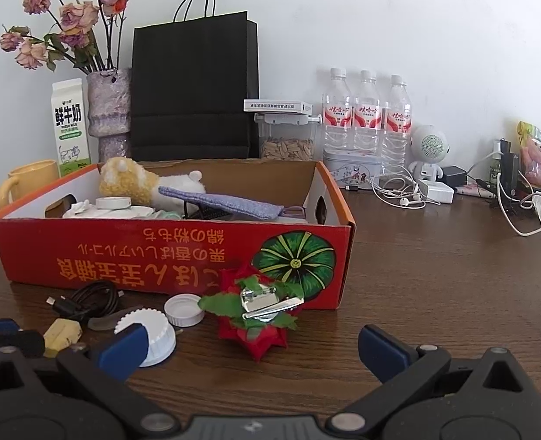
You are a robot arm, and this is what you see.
Relative to the camera, the point at 285,373 sits at a depth of 0.179 metres.
Between the point at 100,62 and the red flower clip at 258,315, the one lying at greater depth is the point at 100,62.
In this image, the depth of the point at 342,269 is roughly 0.225 metres.
